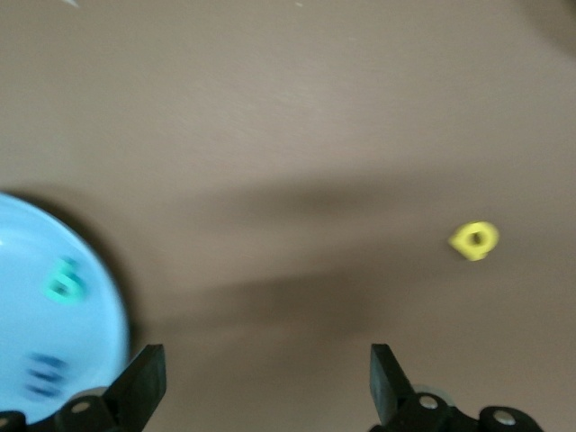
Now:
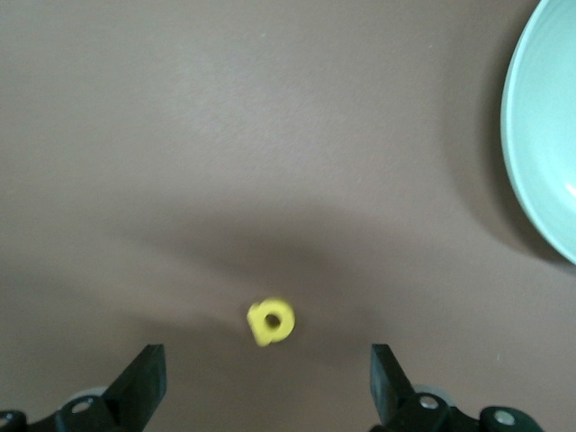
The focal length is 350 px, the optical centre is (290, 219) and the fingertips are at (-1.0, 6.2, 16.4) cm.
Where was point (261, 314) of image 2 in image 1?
[462, 237]
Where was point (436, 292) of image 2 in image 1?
out of view
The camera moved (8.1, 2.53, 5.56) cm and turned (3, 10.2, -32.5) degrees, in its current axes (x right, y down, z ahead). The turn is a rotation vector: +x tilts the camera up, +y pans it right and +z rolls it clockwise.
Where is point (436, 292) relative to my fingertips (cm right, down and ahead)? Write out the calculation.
Same point in image 1: out of view, so can't triangulate
Estimated depth ≈ 22.0 cm
Right of the camera = (x - centre x) · depth / focal length = (436 - 290) · 22.0 / 350 = 9.2 cm
Down from the camera = (y - centre y) · depth / focal length = (292 - 219) · 22.0 / 350 = 4.6 cm
From the fingertips = (right, down, depth) - fingertips = (9.2, 4.6, 22.0) - (-1.0, 6.2, 16.4) = (10.2, -1.6, 5.6) cm
Would the fingertips close on that exact spot? no
